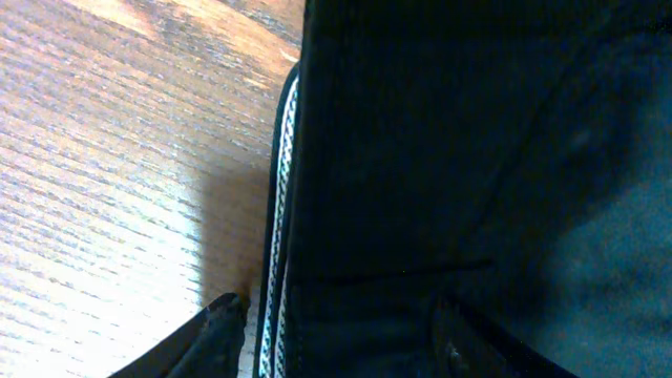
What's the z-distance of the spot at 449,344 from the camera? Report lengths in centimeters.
roughly 8.3 cm
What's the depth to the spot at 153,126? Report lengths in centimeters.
roughly 9.3 cm
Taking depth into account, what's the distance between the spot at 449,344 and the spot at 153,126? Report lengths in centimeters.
roughly 9.6 cm
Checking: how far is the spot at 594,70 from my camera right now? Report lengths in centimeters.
roughly 10.2 cm
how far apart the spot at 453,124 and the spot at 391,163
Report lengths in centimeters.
roughly 2.1 cm
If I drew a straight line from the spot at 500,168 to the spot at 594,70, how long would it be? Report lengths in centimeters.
roughly 4.2 cm
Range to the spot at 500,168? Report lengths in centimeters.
roughly 10.1 cm
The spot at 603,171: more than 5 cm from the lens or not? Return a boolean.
true
